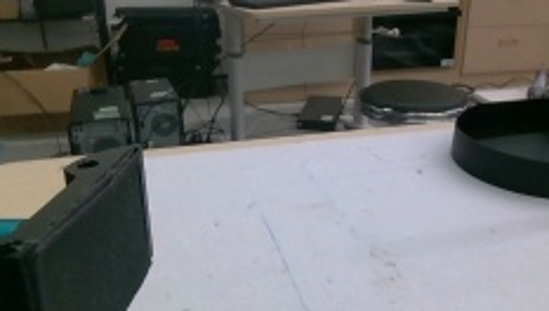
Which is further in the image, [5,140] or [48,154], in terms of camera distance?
[5,140]

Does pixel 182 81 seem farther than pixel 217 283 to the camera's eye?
Yes

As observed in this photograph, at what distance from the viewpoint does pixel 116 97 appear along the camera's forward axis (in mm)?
1685

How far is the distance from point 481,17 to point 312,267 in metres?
2.934

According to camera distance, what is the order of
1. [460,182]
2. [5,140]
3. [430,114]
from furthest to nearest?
1. [5,140]
2. [430,114]
3. [460,182]

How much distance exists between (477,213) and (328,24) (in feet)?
7.732

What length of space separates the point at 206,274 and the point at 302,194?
118mm

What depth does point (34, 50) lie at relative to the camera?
2872mm

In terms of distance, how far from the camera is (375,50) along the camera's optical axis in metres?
2.849

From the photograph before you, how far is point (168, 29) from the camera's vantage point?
265.2cm

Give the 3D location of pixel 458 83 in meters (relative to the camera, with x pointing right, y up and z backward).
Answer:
(1.095, 0.428, -2.979)

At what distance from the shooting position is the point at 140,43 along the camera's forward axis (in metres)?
2.666

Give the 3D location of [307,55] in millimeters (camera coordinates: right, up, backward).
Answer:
(137, 411, -2090)

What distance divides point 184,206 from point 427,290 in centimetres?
18.5

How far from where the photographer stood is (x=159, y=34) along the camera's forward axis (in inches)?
104.58

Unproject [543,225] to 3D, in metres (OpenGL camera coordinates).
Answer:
(0.186, -0.048, -0.344)

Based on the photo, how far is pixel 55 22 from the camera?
2.860 m

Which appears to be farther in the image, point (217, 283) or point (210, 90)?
point (210, 90)

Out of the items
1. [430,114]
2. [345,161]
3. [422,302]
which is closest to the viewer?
[422,302]

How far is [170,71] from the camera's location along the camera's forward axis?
2.733 metres

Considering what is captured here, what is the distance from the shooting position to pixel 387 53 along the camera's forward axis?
286.9cm

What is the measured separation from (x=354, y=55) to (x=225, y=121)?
745 millimetres

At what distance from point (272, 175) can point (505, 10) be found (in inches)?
114.44
